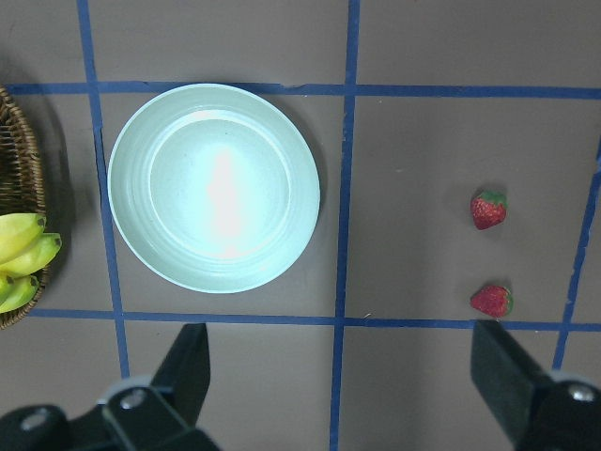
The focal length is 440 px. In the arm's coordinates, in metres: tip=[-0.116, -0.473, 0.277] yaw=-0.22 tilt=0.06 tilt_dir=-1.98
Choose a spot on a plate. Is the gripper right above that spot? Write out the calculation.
Plate: pixel (213, 182)
Going straight down, the gripper lands at: (329, 187)
Gap right in the image ≈ -0.111 m
Gap up in the image ≈ 0.008 m
Image right, in the arm's axes = (cos(yaw), sin(yaw)) = (cos(-0.22), sin(-0.22)) = (0.976, -0.218)
Image up, in the arm's axes = (-sin(yaw), cos(yaw)) = (0.218, 0.976)
Move = gap right · image right + gap up · image up = -0.111 · (0.976, -0.218) + 0.008 · (0.218, 0.976) = (-0.107, 0.032) m
Target = tip + move = (-0.116, -0.473) + (-0.107, 0.032) = (-0.223, -0.441) m
Length of the move = √((-0.107)² + 0.032²) = 0.112 m
Lined up (within 0.02 m)? 0.112 ≥ 0.02, so no
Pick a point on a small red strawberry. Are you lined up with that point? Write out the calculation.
Small red strawberry: pixel (489, 207)
Going straight down, the gripper lands at: (329, 187)
Gap right in the image ≈ 0.147 m
Gap up in the image ≈ -0.015 m
Image right, in the arm's axes = (cos(yaw), sin(yaw)) = (cos(-0.22), sin(-0.22)) = (0.976, -0.218)
Image up, in the arm's axes = (-sin(yaw), cos(yaw)) = (0.218, 0.976)
Move = gap right · image right + gap up · image up = 0.147 · (0.976, -0.218) + (-0.015) · (0.218, 0.976) = (0.140, -0.047) m
Target = tip + move = (-0.116, -0.473) + (0.140, -0.047) = (0.024, -0.520) m
Length of the move = √(0.140² + (-0.047)²) = 0.148 m
Lined up (within 0.02 m)? 0.148 ≥ 0.02, so no
